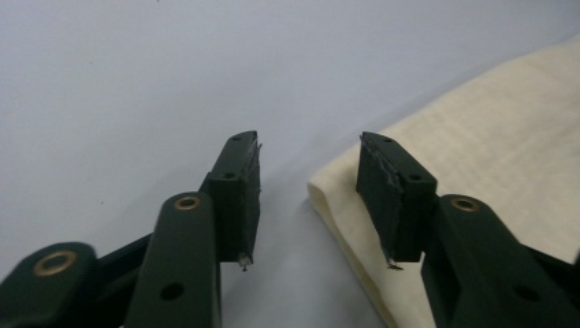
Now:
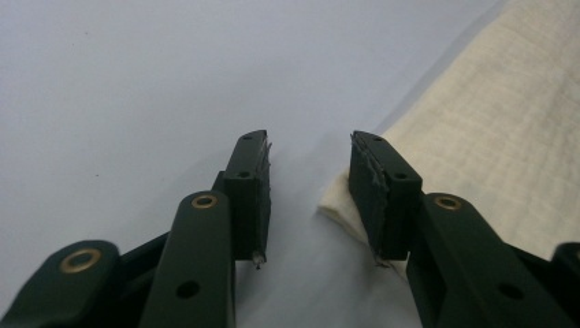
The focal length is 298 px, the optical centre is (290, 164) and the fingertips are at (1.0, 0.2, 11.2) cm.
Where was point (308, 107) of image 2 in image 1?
[302, 111]
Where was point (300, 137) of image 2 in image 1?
[292, 140]
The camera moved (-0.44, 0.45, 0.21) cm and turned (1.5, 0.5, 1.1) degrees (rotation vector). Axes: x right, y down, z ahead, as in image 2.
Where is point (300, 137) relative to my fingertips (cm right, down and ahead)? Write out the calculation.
In image 1: (292, 140)
Lens distortion: small
Corrected for the turn = (292, 140) rotated by (-1.5, -0.5, -1.1) degrees = (289, 148)
Disparity in x = 289 - 300 = -11 px
Pixels from centre = 289 - 290 = -1 px
Depth = (focal length × move right - pixels from centre × move ahead) / disparity = (298 × (-0.44) - (-1) × 0.21) / (-11) = (-131.12 - (-0.21)) / (-11) = -130.91 / (-11) = 11.9 cm
Right of the camera = (x - centre x) × depth / focal length = (300 - 290) × 11.9 / 298 = 0.4 cm
Down from the camera = (y - centre y) × depth / focal length = (137 - 164) × 11.9 / 298 = -1.1 cm
Offset = (right, down, depth) - fingertips = (0.4, -1.1, 11.9) - (1.0, 0.2, 11.2) = (-0.6, -1.3, 0.7) cm
Is that point where the fingertips would close? maybe
